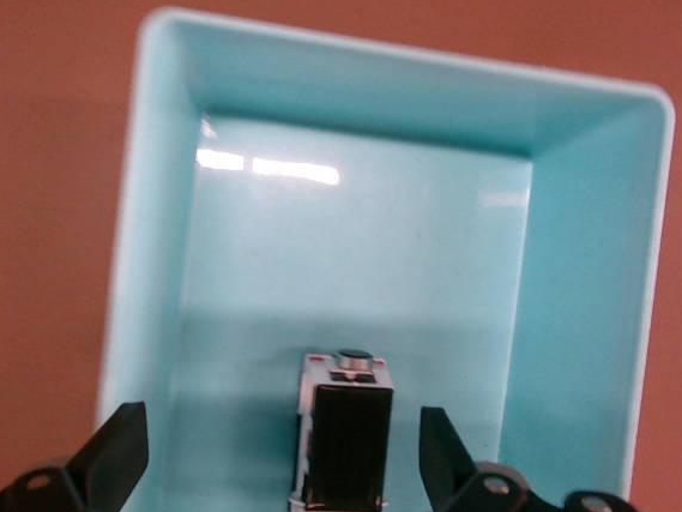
<question>Where do I need to move, side to side and up and down, to be pointing at the turquoise bin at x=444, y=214? Answer in a sentence.</question>
<answer>You'd go 9.5 centimeters to the right and 6.6 centimeters up.</answer>
<question>How far does the hand need to go straight ahead to be even with the turquoise bin? Tell me briefly.</question>
<answer>Around 14.9 centimeters to go.</answer>
